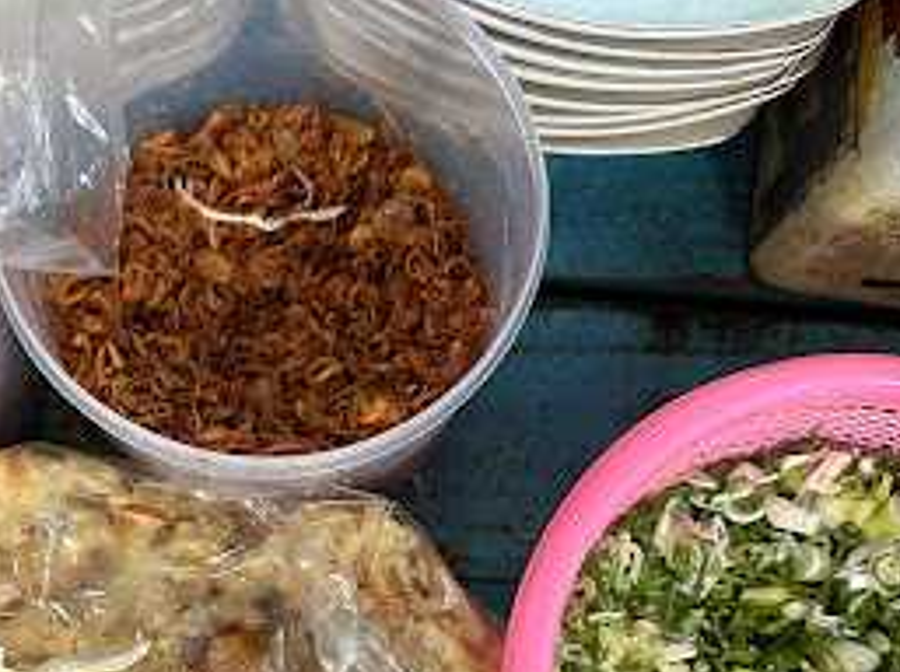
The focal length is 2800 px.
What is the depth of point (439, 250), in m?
0.965
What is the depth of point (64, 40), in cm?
89.6
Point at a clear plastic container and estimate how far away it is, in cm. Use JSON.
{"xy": [351, 71], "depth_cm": 97.4}
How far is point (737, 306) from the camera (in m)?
1.059
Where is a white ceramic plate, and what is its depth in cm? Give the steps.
Position in the image: (646, 64)
Edges: (495, 47), (817, 50)
Span in the image = √((817 - 495)² + (50 - 47)²) = 322 px
Actual span ≈ 10.4 cm
Depth = focal length · actual span / span in the image = 2800 · 10.4 / 322 = 90.4 cm
